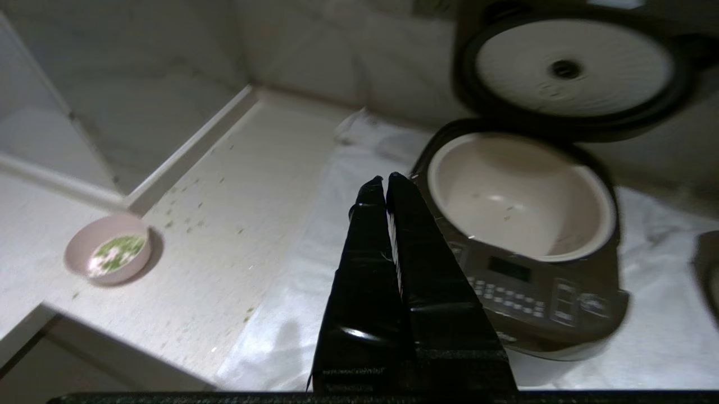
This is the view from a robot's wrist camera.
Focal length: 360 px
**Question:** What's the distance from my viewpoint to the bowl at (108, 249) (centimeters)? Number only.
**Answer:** 61

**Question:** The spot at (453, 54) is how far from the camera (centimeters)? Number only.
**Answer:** 65

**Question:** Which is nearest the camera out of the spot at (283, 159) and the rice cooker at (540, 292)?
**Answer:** rice cooker at (540, 292)

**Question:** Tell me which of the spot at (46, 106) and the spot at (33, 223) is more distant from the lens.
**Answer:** spot at (33, 223)

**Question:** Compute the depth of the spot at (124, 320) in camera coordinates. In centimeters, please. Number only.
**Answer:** 53

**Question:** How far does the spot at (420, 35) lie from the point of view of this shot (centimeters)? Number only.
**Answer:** 66

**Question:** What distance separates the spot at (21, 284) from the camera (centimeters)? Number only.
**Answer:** 57

